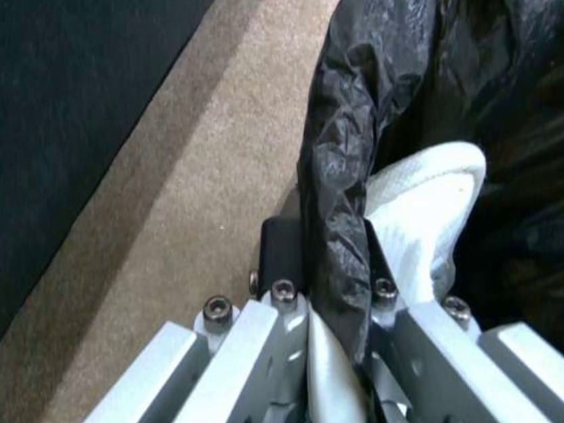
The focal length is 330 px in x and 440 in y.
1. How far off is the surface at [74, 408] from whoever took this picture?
33.6 centimetres
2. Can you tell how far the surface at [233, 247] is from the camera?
43.7 centimetres
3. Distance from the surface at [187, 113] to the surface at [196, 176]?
7.8 centimetres
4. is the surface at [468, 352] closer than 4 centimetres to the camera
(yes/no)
no
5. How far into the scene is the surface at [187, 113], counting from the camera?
48.0 centimetres
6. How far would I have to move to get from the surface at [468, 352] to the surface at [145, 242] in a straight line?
39.3 centimetres
